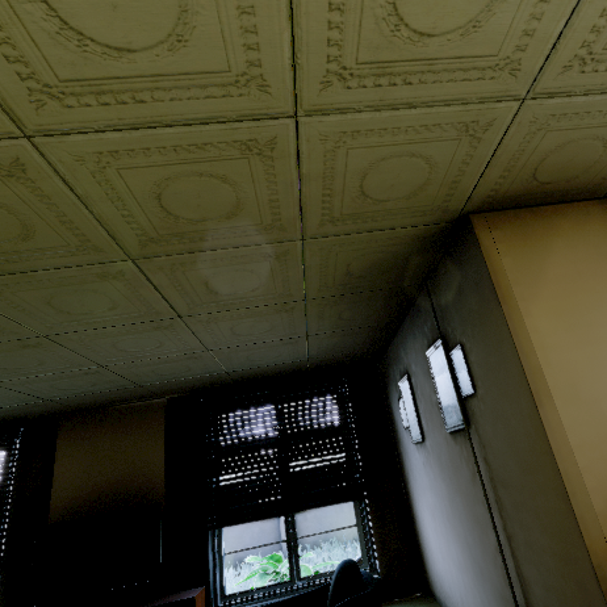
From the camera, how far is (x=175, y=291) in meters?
3.03

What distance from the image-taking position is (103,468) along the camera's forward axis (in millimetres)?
5775

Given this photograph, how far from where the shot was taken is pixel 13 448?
5969 millimetres

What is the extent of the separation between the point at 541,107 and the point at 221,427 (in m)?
5.39

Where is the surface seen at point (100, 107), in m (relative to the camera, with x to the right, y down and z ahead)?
(-0.72, -0.71, 1.54)

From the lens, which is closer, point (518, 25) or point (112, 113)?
point (518, 25)

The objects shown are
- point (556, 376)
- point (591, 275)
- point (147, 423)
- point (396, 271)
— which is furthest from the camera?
point (147, 423)

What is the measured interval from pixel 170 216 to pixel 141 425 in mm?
4483

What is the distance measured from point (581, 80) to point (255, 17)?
1382 mm

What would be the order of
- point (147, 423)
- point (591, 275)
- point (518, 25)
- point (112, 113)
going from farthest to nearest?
1. point (147, 423)
2. point (591, 275)
3. point (112, 113)
4. point (518, 25)

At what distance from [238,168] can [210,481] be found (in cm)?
484

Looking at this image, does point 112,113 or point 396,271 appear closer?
point 112,113

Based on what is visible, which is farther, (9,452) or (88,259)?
(9,452)

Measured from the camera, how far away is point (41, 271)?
101 inches

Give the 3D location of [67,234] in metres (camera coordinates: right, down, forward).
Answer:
(-1.18, -0.36, 2.25)

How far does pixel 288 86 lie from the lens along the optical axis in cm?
152

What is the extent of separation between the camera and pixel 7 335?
132 inches

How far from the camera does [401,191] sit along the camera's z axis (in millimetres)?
2223

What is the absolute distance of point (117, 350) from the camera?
158 inches

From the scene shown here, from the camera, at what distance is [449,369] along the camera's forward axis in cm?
315

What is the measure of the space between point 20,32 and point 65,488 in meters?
5.75

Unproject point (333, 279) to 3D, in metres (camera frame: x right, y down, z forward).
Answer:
(0.24, -0.20, 3.20)

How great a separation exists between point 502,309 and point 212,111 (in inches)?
70.6
